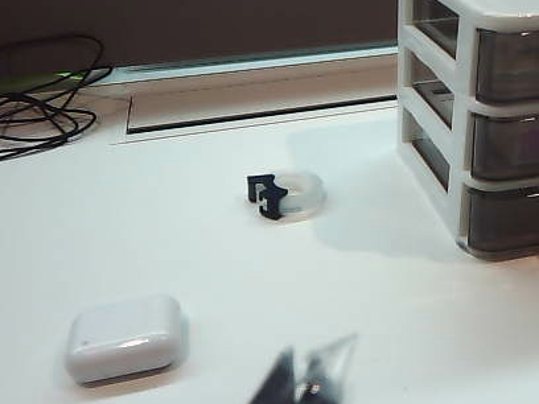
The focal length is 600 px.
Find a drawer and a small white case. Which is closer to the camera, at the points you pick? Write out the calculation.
Drawer: pixel (535, 219), depth ≈ 36.6 cm
Small white case: pixel (130, 337), depth ≈ 30.0 cm
Comparison: 30.0 < 36.6
Answer: small white case
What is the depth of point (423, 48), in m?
0.40
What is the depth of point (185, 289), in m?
0.35
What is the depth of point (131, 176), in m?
0.47
